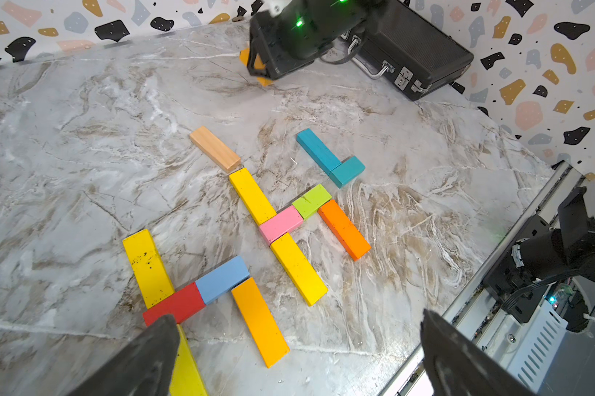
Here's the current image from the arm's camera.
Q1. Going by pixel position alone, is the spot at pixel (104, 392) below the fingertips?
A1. yes

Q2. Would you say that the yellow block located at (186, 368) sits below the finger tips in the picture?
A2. yes

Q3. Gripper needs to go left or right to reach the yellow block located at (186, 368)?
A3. left

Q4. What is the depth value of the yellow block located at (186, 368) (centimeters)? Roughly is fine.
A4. approx. 25 cm

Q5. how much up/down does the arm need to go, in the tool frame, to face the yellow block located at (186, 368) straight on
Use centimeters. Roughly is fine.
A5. 19 cm down

